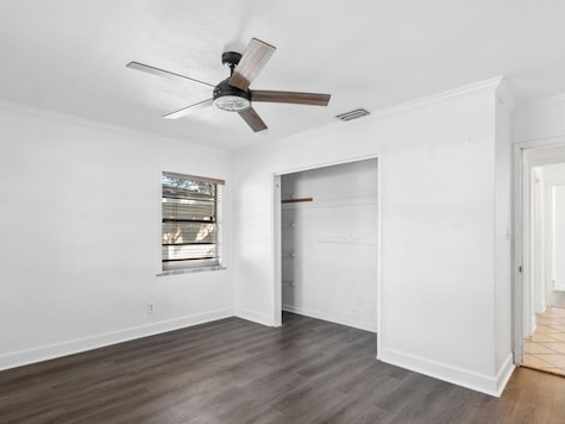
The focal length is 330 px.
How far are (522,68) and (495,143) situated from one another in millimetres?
565

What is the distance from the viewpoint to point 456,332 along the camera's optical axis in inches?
117

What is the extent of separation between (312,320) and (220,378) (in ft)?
7.13

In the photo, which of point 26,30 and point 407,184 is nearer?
point 26,30

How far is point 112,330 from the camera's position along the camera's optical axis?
12.4 ft

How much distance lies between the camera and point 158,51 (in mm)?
2306

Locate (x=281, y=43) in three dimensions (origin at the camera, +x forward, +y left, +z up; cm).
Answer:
(224, 1, 111)

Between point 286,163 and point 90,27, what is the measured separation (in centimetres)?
282

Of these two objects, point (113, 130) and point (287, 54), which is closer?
point (287, 54)

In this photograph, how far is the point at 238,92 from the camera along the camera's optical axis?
2323 millimetres

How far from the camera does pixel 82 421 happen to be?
2.23 meters

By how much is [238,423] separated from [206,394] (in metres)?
0.50

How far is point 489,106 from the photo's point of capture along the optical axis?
9.45 ft

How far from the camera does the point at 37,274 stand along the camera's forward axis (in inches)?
128

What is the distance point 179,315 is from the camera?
4.42 m

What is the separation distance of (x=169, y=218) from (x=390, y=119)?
303 cm

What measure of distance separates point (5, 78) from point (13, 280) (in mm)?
1860

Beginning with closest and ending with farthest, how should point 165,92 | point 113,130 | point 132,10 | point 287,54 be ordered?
point 132,10
point 287,54
point 165,92
point 113,130

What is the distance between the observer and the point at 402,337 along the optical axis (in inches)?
129

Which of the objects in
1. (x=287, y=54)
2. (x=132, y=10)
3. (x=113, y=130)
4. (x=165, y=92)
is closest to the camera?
(x=132, y=10)

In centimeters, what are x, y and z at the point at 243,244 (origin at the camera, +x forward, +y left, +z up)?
(506, 62, -51)

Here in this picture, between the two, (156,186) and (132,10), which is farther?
(156,186)

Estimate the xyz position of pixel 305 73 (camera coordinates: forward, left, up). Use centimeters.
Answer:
(266, -17, 108)
